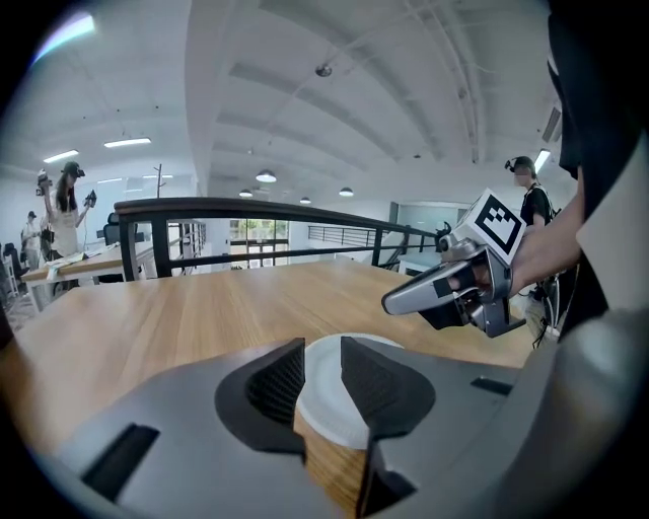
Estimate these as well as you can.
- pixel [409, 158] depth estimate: 462.2 cm.
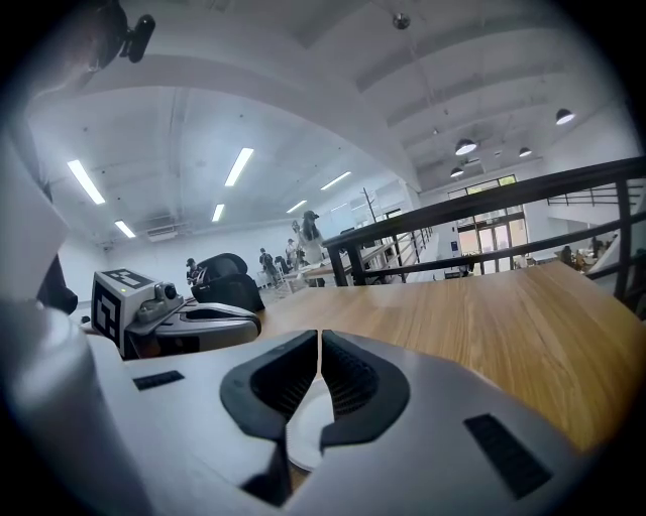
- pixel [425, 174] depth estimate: 560.5 cm.
